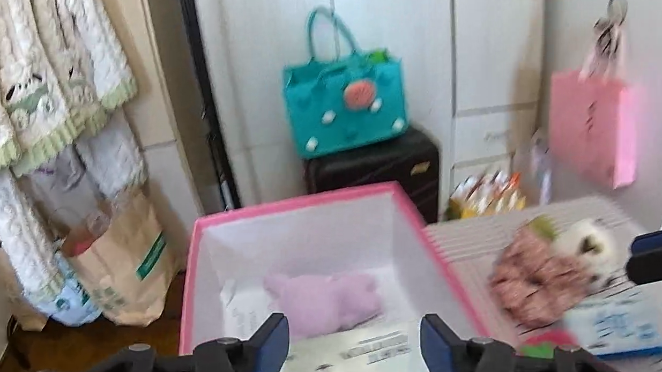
For a viewer looking at a mirror reflection of this photo, which item sits on the left-hand side, the purple plush at pixel column 324, row 296 or the blue tissue pack?
Answer: the blue tissue pack
Moving the paper bag at pixel column 126, row 263 which way, left or right, would make it less off-centre in the picture?
Answer: right
